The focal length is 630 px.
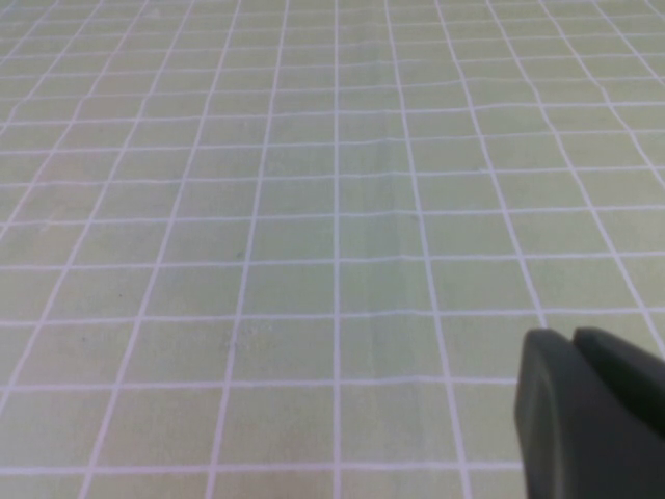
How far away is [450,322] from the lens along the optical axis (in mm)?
310

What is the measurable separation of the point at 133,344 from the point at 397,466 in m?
0.14

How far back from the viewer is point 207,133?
451 mm

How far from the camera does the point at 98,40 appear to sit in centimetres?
57.6

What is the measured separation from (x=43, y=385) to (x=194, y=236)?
4.58 inches

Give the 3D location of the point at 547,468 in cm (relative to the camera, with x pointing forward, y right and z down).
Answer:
(10.4, 3.6, 3.4)

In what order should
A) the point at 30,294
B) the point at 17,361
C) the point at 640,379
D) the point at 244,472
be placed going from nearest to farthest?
1. the point at 640,379
2. the point at 244,472
3. the point at 17,361
4. the point at 30,294

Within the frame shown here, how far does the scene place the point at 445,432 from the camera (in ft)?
0.86

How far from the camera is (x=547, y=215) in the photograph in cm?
36.9

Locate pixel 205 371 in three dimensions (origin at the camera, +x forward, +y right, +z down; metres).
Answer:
(0.292, -0.058, 0.050)

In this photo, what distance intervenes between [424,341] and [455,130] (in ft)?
0.65

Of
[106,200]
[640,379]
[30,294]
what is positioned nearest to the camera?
[640,379]

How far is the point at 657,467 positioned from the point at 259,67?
1.650 feet

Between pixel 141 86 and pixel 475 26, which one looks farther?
pixel 475 26

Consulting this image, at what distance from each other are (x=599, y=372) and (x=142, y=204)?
0.34 meters

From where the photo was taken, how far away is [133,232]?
14.54 inches

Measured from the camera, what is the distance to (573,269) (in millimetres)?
335

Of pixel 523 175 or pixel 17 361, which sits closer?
pixel 17 361

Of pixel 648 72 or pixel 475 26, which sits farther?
pixel 475 26

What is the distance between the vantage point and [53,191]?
40.2 cm

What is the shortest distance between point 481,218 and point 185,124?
228mm

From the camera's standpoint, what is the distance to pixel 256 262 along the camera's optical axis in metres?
0.35

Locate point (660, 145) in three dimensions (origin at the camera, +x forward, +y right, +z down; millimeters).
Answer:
(421, 218, -78)
